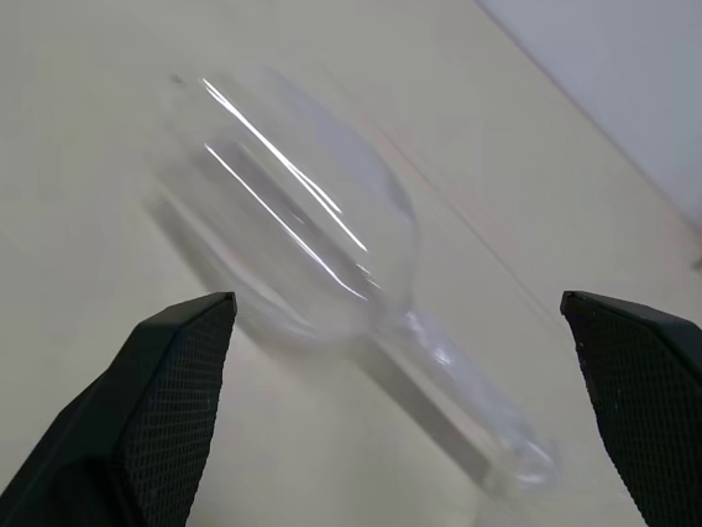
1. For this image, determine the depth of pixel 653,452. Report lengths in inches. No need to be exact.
3
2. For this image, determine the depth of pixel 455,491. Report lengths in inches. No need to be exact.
8
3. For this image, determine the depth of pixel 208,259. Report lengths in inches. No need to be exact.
8
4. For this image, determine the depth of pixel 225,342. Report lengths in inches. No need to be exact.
4
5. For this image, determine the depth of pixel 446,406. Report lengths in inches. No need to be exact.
9
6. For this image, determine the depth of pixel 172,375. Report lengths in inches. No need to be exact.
3
